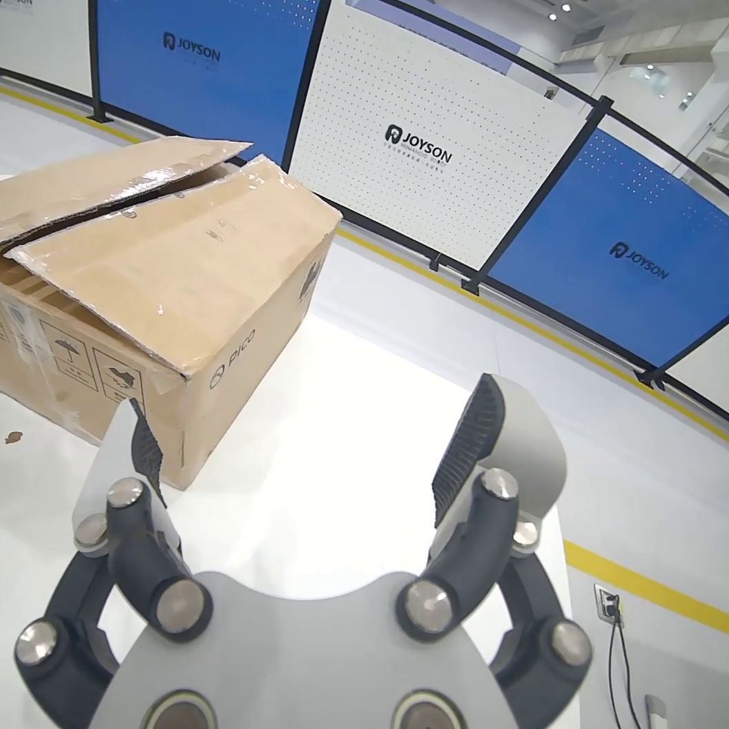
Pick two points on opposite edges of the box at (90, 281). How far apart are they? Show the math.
Physical size ≈ 30.4 cm
Endpoints: (11, 396), (188, 139)
Size in the image = √((188 - 11)² + (396 - 139)²) = 312 px
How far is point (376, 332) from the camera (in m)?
1.65
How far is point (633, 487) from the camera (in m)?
1.53
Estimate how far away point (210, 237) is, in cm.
26.0
